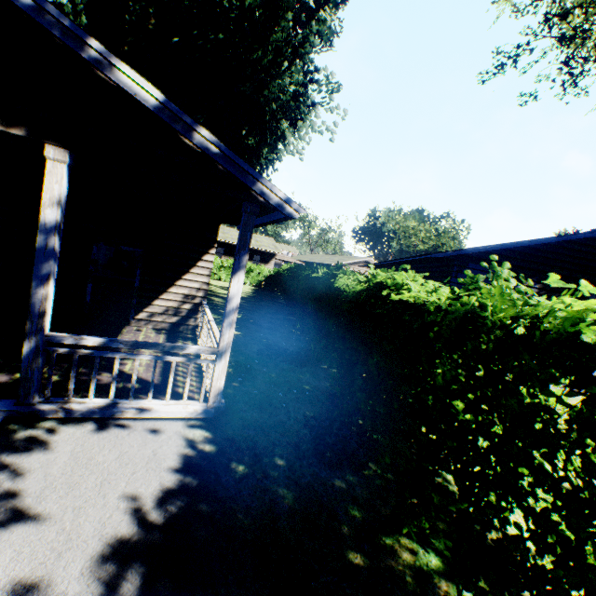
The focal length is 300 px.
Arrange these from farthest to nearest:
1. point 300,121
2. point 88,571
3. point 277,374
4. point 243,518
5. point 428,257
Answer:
point 300,121 → point 428,257 → point 277,374 → point 243,518 → point 88,571

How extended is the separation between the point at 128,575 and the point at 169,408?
2.39m

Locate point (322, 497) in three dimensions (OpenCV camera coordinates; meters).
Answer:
(0.31, 2.52, 3.76)

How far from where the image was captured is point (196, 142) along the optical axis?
3.79m

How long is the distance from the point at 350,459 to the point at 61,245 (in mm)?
8772

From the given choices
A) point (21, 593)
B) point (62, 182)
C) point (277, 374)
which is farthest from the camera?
point (277, 374)

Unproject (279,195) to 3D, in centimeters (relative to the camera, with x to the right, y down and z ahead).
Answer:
(-26, -145, 420)

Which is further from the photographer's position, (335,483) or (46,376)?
(46,376)

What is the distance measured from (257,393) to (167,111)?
5.13 metres

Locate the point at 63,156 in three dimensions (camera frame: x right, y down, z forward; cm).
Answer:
(-294, -177, 374)

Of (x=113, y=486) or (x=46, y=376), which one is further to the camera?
(x=46, y=376)

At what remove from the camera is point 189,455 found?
4.01m

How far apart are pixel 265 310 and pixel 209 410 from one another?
12789 millimetres

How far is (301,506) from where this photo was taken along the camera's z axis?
3553 millimetres

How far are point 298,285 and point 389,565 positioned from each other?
13281mm

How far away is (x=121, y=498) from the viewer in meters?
3.15

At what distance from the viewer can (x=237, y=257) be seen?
4.73 m

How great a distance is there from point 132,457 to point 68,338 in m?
1.85

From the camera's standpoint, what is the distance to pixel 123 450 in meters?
3.85

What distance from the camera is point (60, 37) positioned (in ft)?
10.4

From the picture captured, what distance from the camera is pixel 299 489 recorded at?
3.82 m

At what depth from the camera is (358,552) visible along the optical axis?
310 centimetres

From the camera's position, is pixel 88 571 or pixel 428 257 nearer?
pixel 88 571
